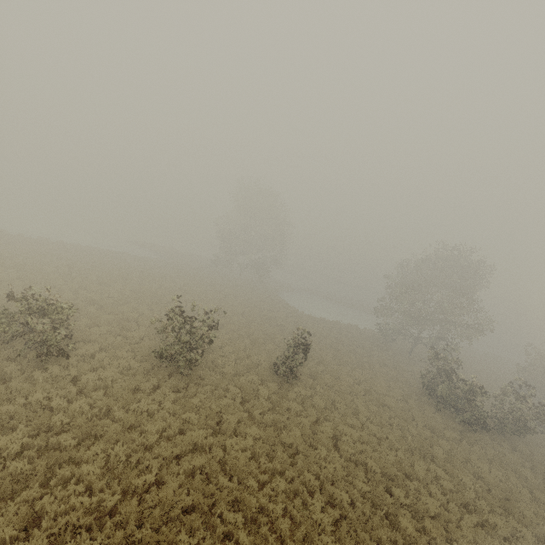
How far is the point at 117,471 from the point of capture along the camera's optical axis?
27.2 feet

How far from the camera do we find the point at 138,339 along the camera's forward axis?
52.5 feet

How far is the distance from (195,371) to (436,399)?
18619 millimetres

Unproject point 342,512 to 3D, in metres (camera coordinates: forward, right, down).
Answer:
(9.12, 2.35, 8.02)

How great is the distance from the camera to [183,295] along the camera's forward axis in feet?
92.5

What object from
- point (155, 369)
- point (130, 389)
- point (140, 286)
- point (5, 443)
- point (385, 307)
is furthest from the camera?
point (385, 307)

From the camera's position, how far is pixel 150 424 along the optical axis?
33.0 ft

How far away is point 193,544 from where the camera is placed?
672cm

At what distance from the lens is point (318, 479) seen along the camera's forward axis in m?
10.4

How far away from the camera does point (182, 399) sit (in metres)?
12.0

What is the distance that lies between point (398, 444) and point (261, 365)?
337 inches

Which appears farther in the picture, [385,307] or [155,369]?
[385,307]

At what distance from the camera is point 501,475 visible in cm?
1432

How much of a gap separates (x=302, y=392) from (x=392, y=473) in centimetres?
555

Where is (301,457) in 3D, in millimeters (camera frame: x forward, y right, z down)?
(10906, 1176, 7413)

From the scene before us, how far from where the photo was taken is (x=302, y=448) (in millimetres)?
11367

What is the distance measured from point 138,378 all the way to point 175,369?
245 centimetres

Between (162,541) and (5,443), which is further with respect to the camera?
(5,443)

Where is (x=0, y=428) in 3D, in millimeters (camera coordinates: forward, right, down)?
(8305, -8292, 4762)

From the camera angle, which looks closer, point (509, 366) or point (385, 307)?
point (385, 307)

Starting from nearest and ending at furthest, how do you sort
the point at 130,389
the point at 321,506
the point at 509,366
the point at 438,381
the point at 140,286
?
1. the point at 321,506
2. the point at 130,389
3. the point at 438,381
4. the point at 140,286
5. the point at 509,366

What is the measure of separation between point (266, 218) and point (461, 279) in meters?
28.4

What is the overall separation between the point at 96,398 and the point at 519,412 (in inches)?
973
